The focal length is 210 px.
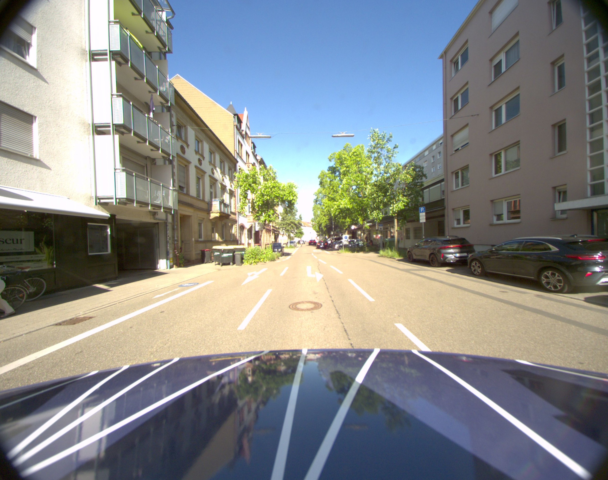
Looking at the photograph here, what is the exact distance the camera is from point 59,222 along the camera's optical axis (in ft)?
23.3

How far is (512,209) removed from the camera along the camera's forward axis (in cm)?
1327

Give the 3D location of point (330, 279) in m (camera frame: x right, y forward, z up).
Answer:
(1.07, 8.97, -1.55)

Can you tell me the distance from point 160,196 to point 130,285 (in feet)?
13.7

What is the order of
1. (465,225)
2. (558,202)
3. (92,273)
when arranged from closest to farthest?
1. (92,273)
2. (558,202)
3. (465,225)

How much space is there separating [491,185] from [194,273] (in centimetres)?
1798

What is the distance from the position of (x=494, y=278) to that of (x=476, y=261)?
1007 millimetres

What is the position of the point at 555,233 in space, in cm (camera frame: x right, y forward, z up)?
(1102, 939, 41)

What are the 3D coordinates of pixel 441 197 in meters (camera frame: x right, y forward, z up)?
(13.24, 20.73, 4.34)

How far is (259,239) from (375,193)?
77.6ft

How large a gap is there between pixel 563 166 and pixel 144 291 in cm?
1770

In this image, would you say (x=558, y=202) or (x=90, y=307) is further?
(x=558, y=202)

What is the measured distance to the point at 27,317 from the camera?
5.29 m

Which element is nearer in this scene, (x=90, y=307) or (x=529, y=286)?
(x=90, y=307)

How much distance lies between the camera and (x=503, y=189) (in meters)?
11.8

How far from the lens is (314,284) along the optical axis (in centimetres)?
792

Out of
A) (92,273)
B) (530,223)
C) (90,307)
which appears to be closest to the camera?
(90,307)

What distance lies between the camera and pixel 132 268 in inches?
485

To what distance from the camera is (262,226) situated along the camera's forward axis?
1939 centimetres

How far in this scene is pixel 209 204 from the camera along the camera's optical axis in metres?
17.7

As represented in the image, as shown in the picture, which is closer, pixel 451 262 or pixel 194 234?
pixel 451 262

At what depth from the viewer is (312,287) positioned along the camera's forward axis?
753 cm

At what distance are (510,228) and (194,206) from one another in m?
19.7
